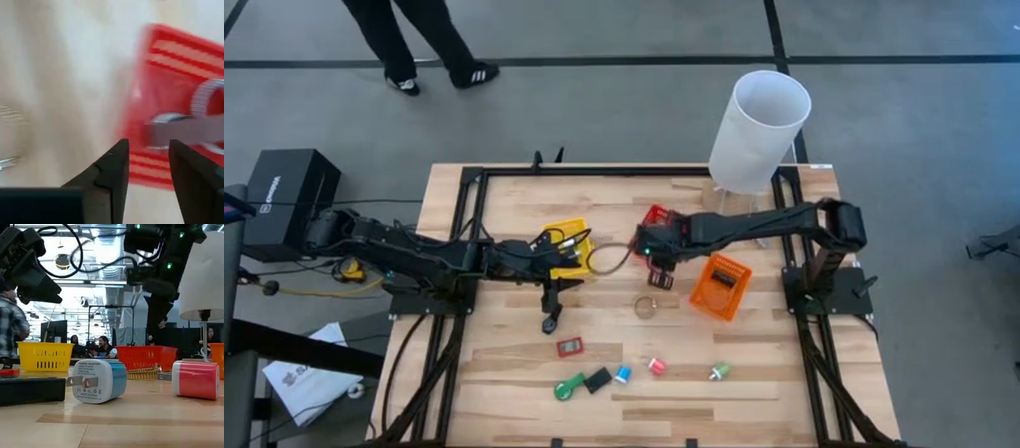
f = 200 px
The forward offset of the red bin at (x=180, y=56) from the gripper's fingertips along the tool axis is 8.7 centimetres.
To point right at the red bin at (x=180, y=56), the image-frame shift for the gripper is up.
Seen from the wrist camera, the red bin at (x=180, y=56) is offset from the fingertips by 3.4 centimetres right.
